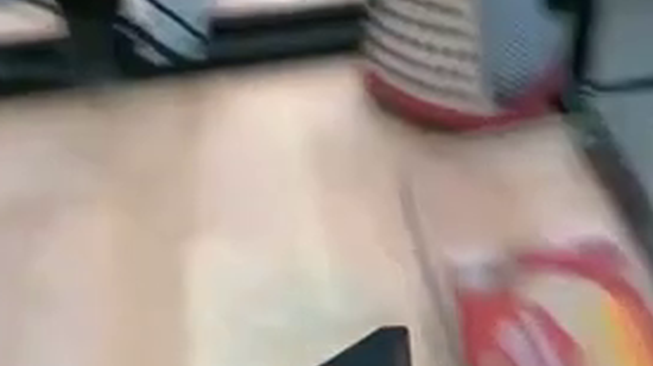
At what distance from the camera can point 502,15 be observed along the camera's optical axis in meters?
0.540

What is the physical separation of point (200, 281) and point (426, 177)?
0.178 metres

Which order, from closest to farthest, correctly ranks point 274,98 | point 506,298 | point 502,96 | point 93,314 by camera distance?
point 506,298
point 93,314
point 502,96
point 274,98

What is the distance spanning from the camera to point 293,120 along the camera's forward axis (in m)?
0.658

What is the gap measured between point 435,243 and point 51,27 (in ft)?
1.465

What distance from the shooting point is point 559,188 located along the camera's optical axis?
0.551 meters

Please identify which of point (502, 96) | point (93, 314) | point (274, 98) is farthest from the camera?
point (274, 98)

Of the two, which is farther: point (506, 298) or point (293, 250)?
point (293, 250)

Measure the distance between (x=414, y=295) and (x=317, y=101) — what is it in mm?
238

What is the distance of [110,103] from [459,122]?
0.300 m

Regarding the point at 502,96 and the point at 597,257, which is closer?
the point at 597,257

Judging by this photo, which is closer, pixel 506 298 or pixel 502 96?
pixel 506 298

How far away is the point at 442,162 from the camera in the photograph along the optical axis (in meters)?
0.592

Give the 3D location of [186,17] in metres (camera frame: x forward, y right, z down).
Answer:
(0.728, -0.116, -0.144)

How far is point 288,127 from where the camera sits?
0.650 metres

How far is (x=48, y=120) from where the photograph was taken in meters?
0.693

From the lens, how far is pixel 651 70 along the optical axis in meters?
2.157

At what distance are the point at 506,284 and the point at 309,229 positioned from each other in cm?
16.9

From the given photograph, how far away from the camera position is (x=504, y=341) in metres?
0.398

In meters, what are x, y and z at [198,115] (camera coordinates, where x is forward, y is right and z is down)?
(0.675, -0.099, -0.054)

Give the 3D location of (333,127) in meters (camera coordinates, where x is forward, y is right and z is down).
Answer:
(0.643, 0.009, -0.045)

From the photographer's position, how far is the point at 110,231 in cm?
57.6

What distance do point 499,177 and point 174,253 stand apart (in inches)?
9.31
